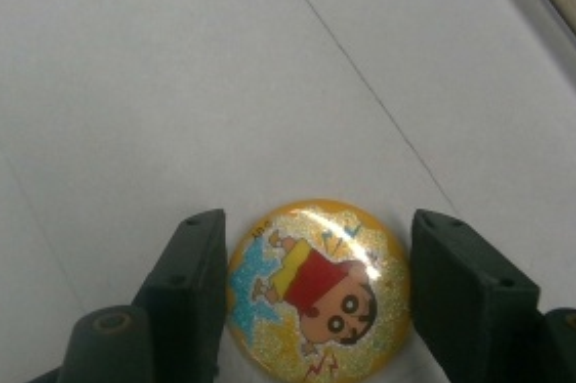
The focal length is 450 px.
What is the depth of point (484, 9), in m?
0.123
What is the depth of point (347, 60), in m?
0.121
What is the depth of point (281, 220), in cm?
9.0
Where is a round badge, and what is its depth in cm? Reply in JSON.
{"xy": [318, 287], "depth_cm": 8.7}
